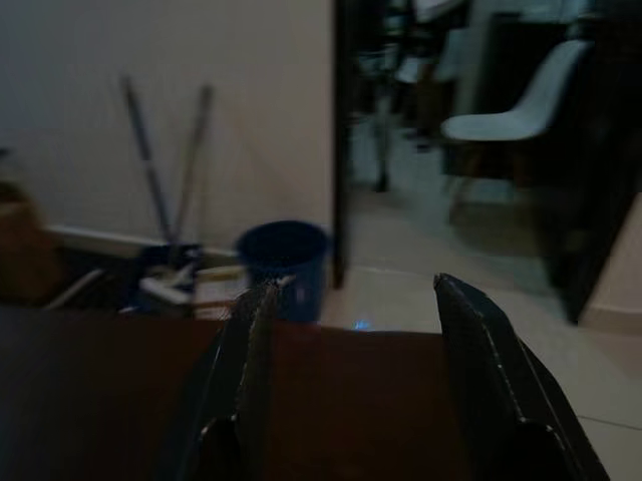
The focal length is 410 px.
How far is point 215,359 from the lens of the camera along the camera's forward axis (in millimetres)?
79

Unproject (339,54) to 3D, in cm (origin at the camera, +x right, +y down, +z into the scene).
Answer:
(3.6, -44.6, 96.5)

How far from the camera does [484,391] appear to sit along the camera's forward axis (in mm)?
77

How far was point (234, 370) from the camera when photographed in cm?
7.6

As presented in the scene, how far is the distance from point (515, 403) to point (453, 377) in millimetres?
24

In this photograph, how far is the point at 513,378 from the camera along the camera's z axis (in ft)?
0.236

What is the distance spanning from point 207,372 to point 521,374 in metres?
0.057

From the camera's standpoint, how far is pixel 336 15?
0.927 meters

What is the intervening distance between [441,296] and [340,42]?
97.5 centimetres

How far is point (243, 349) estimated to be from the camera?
0.264ft

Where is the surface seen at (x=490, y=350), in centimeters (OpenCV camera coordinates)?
(3.2, 2.1, 7.8)

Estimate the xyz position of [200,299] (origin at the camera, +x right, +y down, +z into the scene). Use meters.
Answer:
(-0.341, 0.157, 1.121)

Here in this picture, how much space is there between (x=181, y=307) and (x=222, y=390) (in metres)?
1.154

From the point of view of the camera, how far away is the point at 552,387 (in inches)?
2.84

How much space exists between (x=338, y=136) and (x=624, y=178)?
0.696 metres

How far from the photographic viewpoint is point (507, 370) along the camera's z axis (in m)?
0.073

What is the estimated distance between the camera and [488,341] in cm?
7.9
